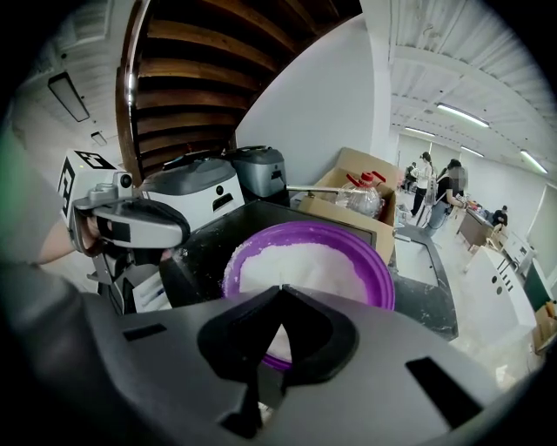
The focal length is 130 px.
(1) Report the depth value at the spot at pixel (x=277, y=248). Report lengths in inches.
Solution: That's 7.6 inches.
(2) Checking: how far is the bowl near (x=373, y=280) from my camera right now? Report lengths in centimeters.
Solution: I'd say 12.4 centimeters.
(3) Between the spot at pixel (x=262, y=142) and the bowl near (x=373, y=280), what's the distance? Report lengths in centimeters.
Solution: Best guess: 177.0 centimeters.
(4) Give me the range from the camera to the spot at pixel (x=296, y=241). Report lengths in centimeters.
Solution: Around 20.1 centimeters.
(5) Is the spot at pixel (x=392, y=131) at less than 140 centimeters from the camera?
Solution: no
